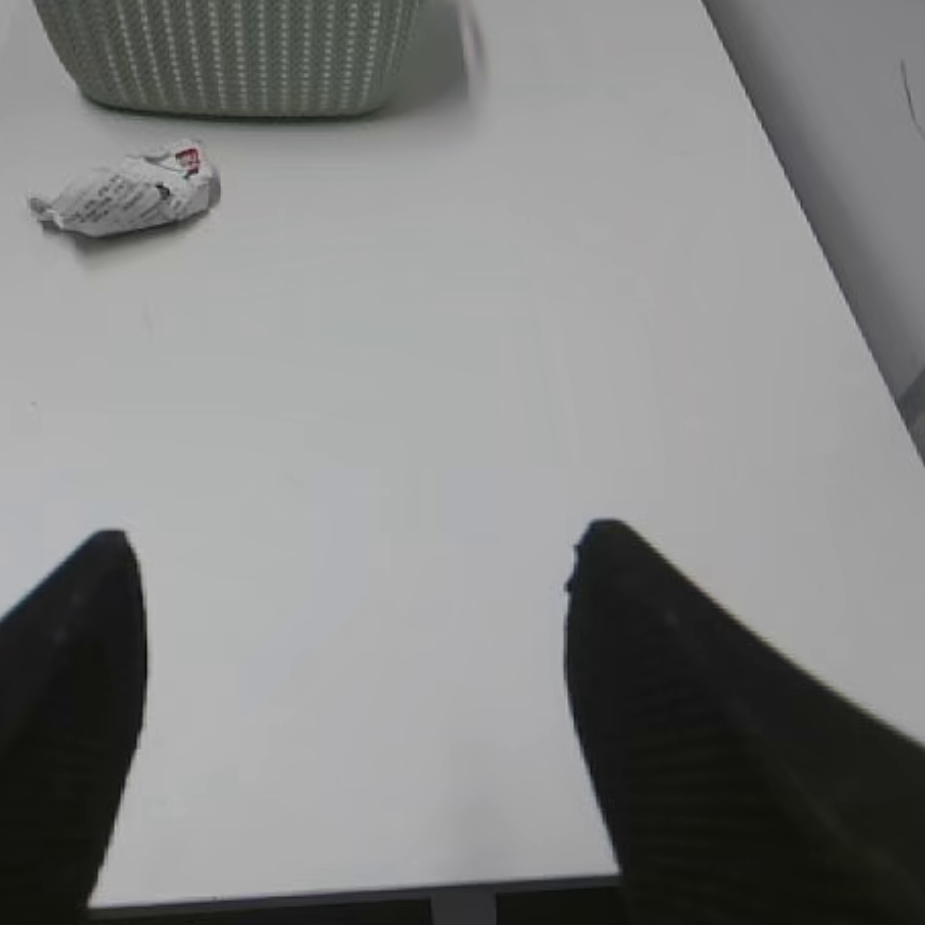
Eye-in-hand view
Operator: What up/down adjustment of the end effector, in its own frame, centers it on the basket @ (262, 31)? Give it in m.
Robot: up: 0.035 m
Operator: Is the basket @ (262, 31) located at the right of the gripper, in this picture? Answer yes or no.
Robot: no
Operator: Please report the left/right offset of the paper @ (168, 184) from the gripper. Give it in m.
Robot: left: 0.082 m
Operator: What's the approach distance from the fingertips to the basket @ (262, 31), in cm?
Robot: 39.6 cm
